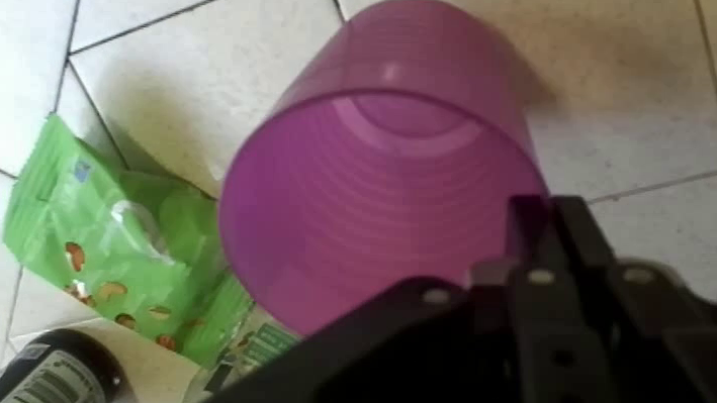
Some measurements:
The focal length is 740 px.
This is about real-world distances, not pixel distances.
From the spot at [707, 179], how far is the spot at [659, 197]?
1.6 centimetres
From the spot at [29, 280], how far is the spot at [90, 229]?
7.0 centimetres
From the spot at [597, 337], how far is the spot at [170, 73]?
21.3 centimetres
